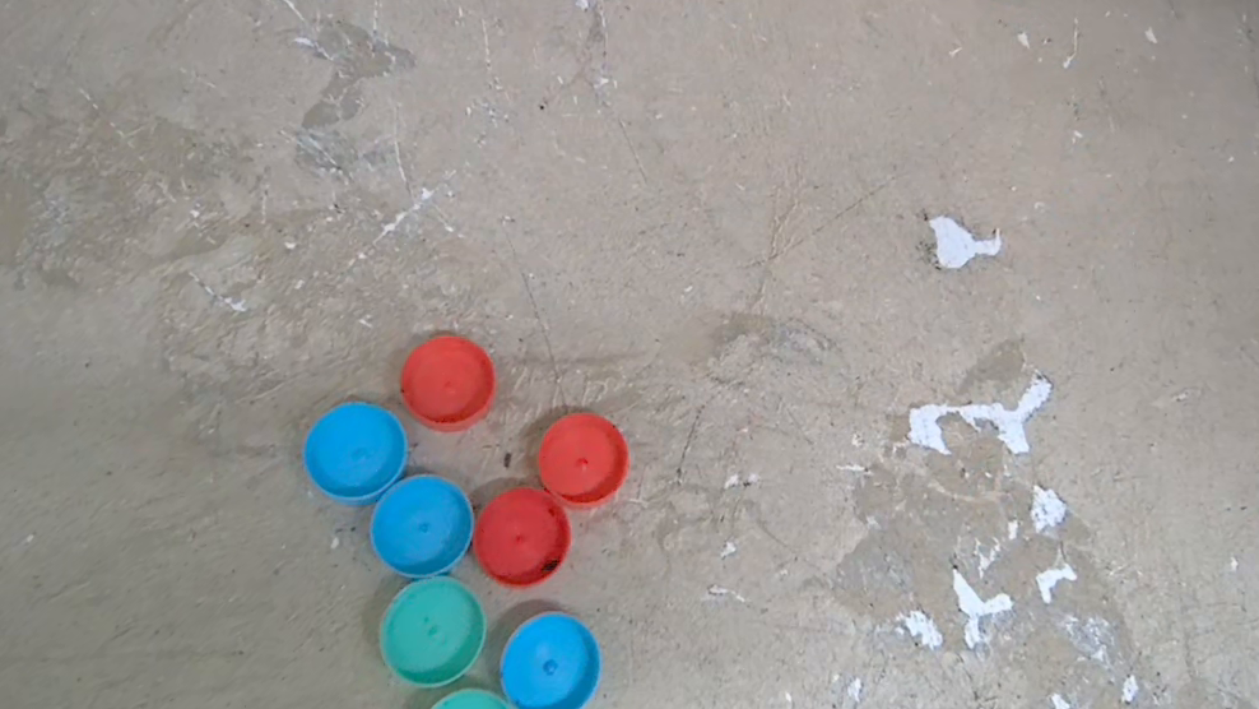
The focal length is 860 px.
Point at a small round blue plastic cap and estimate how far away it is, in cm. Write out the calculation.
Pixel: (549, 658)
Opposite edges: (501, 666), (600, 666)
Apparent size = 600 - 501 = 99 px
True size ~ 2.6 cm
Distance from the camera = focal length * true size / apparent size = 860 * 2.6 / 99 = 22.6 cm
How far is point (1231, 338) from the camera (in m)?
0.347
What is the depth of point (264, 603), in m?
0.225
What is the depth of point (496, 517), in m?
0.243
